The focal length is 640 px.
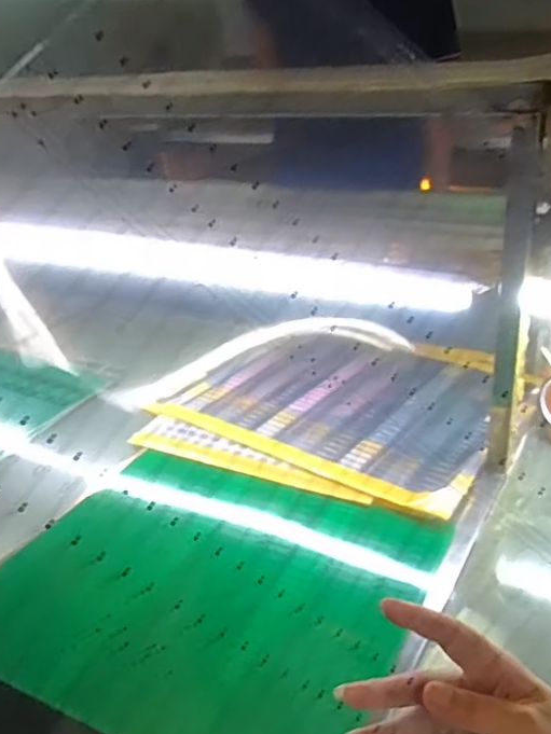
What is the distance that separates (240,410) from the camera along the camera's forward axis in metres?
1.092

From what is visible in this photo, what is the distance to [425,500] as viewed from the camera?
87.6 centimetres

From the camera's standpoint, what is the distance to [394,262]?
1410 millimetres

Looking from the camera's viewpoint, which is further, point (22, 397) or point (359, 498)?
point (22, 397)

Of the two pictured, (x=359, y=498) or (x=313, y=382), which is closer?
(x=359, y=498)

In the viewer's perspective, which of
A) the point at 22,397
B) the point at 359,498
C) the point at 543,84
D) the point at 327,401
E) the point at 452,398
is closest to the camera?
the point at 543,84

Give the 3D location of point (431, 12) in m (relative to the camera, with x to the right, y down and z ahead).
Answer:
(0.363, -0.802, 1.512)

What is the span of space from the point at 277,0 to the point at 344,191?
690mm

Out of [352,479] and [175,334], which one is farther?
[175,334]

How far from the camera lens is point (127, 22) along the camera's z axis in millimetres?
1695

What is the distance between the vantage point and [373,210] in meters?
1.369

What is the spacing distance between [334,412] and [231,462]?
186 millimetres

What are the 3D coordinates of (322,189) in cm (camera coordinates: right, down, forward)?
(10.8, -37.8, 141.9)

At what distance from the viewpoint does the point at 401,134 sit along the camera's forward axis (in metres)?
1.217

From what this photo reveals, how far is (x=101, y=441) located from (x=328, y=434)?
60.2 centimetres

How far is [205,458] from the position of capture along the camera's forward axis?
0.989 m

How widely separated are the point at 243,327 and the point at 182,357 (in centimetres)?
14.4

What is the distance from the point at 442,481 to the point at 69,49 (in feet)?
4.449

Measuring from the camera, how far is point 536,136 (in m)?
0.673

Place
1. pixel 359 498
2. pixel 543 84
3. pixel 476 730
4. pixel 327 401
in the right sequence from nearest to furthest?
pixel 476 730
pixel 543 84
pixel 359 498
pixel 327 401

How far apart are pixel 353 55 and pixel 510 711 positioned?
5.537ft

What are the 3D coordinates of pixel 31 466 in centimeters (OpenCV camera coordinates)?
(-50.7, 21.5, 138.6)

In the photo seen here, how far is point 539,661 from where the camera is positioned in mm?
653
